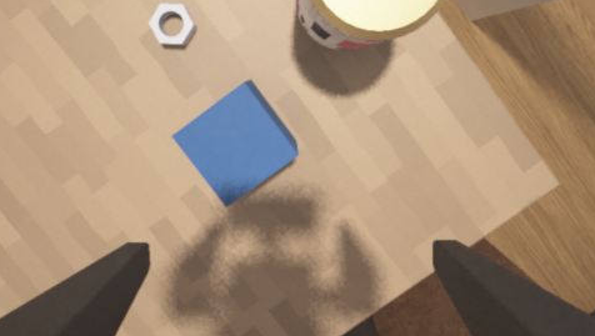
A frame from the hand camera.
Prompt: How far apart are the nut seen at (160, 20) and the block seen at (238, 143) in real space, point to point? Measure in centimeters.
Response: Just about 10.4 cm.

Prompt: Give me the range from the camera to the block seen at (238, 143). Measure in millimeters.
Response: About 268 mm.

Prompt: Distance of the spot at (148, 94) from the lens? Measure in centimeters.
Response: It's 31.3 cm away.

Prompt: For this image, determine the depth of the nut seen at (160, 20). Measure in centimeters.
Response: That's 29.3 cm.

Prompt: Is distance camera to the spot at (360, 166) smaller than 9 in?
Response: no

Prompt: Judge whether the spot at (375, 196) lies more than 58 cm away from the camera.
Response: no

